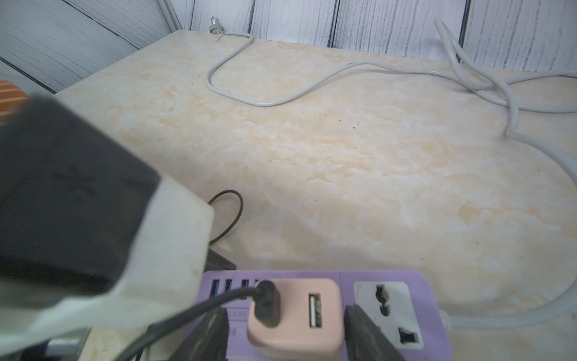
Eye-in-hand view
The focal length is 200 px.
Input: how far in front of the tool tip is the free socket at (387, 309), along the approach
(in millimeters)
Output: 8 millimetres
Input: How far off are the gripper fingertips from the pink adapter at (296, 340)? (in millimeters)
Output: 21 millimetres
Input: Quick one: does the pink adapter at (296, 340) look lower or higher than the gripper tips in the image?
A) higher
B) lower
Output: B
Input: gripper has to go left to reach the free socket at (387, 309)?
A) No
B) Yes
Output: A
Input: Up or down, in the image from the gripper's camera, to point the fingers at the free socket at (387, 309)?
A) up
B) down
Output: B
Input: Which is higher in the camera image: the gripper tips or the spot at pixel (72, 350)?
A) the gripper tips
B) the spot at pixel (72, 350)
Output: A
